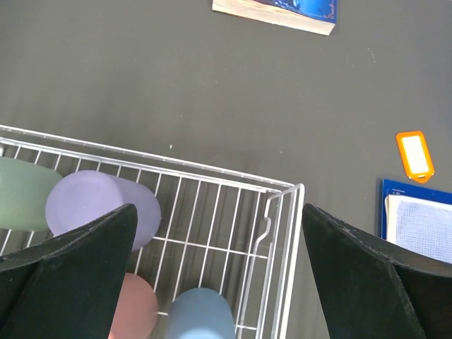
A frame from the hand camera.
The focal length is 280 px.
In the camera frame (x right, y down, z forward), what are the coordinates of the book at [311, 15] if the origin is placed at the point where the gripper's fingertips meet? Use m.
(0.148, -0.281, 0.310)
camera frame (x right, y down, z forward): where is the light green cup relative to the fingertip point, in m?
(-0.196, -0.009, 0.126)
where's the orange tag relative to the fingertips? xyz in m, axes x right, y down, z forward
(0.315, -0.050, 0.301)
